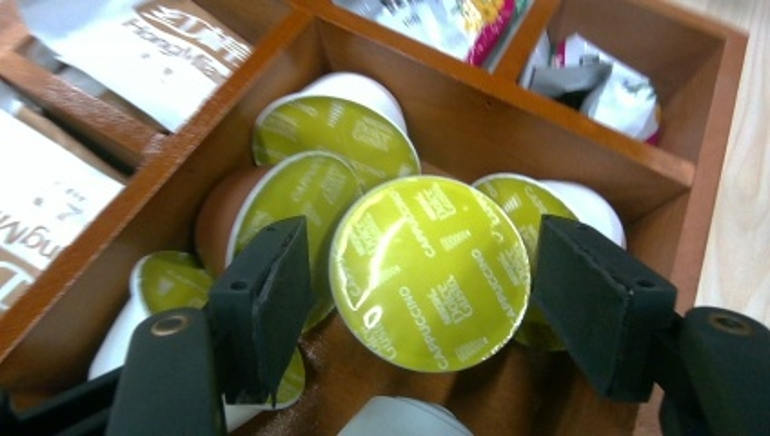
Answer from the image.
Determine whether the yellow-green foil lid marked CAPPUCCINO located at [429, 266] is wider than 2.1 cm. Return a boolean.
true
